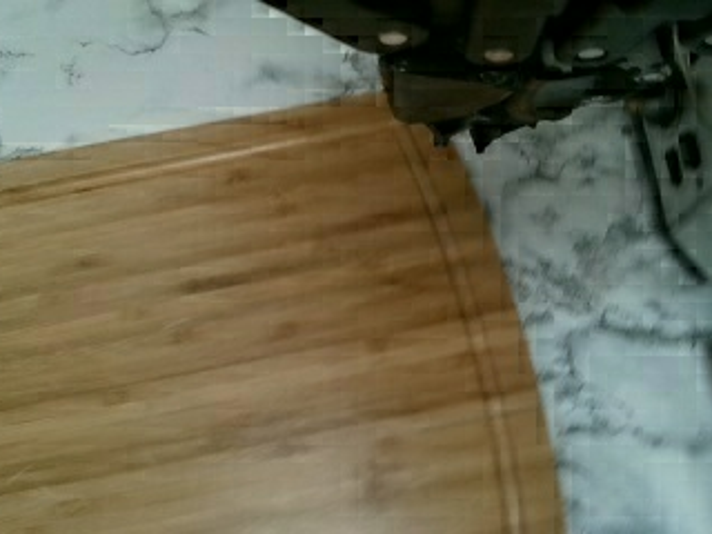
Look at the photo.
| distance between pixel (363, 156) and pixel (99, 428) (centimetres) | 17.8 |
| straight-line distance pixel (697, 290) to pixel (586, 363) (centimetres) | 6.7 |
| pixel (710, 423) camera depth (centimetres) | 32.1 |
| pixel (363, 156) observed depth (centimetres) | 34.2 |
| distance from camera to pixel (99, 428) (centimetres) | 30.7 |
